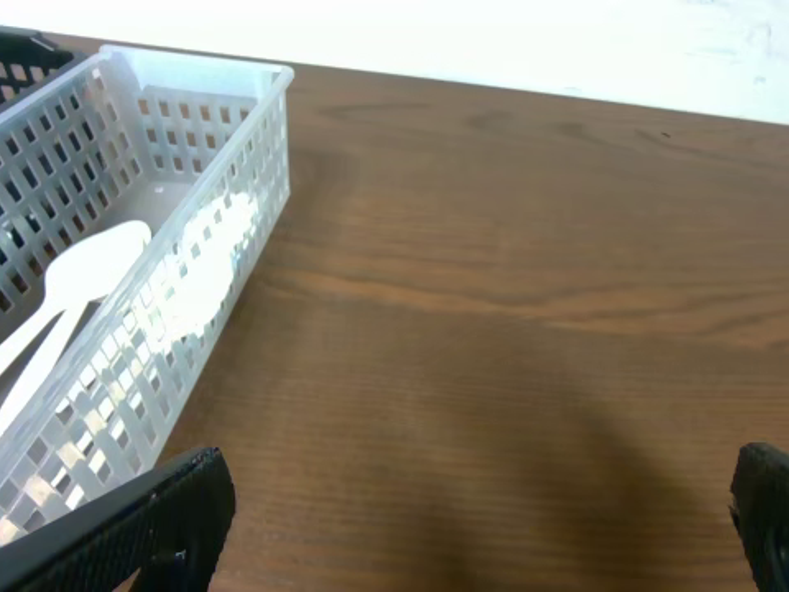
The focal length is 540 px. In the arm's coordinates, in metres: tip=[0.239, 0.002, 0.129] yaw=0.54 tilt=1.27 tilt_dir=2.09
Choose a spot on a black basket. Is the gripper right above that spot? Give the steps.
Black basket: pixel (7, 60)
Spot straight below the gripper: below the image
Offset right in the image ≈ -0.288 m
Offset up in the image ≈ 0.289 m
Image right, in the arm's axes = (cos(yaw), sin(yaw)) = (cos(0.54), sin(0.54)) = (0.858, 0.514)
Image up, in the arm's axes = (-sin(yaw), cos(yaw)) = (-0.514, 0.858)
Move = offset right * image right + offset up * image up = -0.288 * (0.858, 0.514) + 0.289 * (-0.514, 0.858) = (-0.396, 0.100) m
Target = tip + move = (0.239, 0.002) + (-0.396, 0.100) = (-0.157, 0.102) m
Length of the move = sqrt((-0.396)^2 + 0.100^2) = 0.408 m
Lined up (within 0.02 m)? 0.408 >= 0.02, so no
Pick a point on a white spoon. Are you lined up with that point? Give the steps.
White spoon: pixel (87, 270)
Spot straight below the gripper: below the image
Offset right in the image ≈ -0.206 m
Offset up in the image ≈ 0.177 m
Image right, in the arm's axes = (cos(yaw), sin(yaw)) = (cos(0.54), sin(0.54)) = (0.858, 0.514)
Image up, in the arm's axes = (-sin(yaw), cos(yaw)) = (-0.514, 0.858)
Move = offset right * image right + offset up * image up = -0.206 * (0.858, 0.514) + 0.177 * (-0.514, 0.858) = (-0.268, 0.046) m
Target = tip + move = (0.239, 0.002) + (-0.268, 0.046) = (-0.029, 0.048) m
Length of the move = sqrt((-0.268)^2 + 0.046^2) = 0.272 m
Lined up (within 0.02 m)? 0.272 >= 0.02, so no
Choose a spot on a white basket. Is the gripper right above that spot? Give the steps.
White basket: pixel (145, 140)
Spot straight below the gripper: below the image
Offset right in the image ≈ -0.214 m
Offset up in the image ≈ 0.281 m
Image right, in the arm's axes = (cos(yaw), sin(yaw)) = (cos(0.54), sin(0.54)) = (0.858, 0.514)
Image up, in the arm's axes = (-sin(yaw), cos(yaw)) = (-0.514, 0.858)
Move = offset right * image right + offset up * image up = -0.214 * (0.858, 0.514) + 0.281 * (-0.514, 0.858) = (-0.328, 0.131) m
Target = tip + move = (0.239, 0.002) + (-0.328, 0.131) = (-0.089, 0.133) m
Length of the move = sqrt((-0.328)^2 + 0.131^2) = 0.353 m
Lined up (within 0.02 m)? 0.353 >= 0.02, so no
